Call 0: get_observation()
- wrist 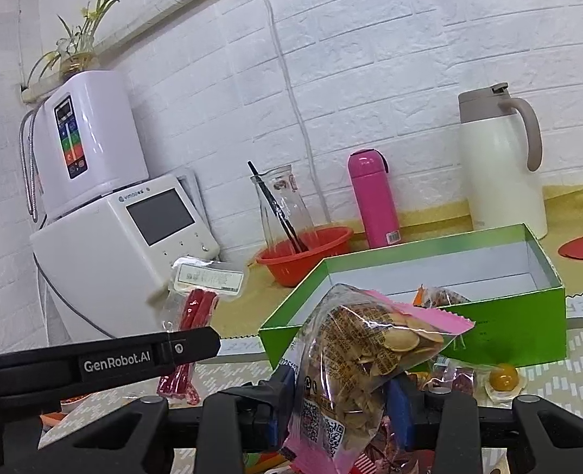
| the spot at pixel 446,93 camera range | 0.658 metres |
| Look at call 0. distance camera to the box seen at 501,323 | 0.280 metres |
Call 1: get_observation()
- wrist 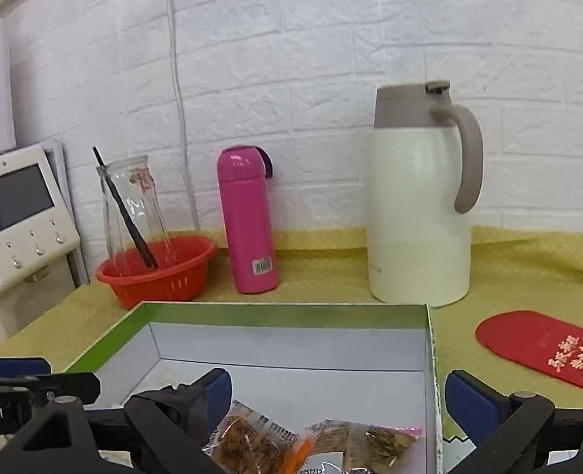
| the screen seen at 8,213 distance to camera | 0.576 metres |
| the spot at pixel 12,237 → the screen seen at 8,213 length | 0.044 metres |
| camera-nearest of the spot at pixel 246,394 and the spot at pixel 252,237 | The spot at pixel 246,394 |
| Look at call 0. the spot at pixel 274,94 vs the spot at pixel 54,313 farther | The spot at pixel 54,313 |
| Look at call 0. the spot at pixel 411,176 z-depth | 0.729 metres |
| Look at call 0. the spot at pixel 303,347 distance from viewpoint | 0.130 metres |
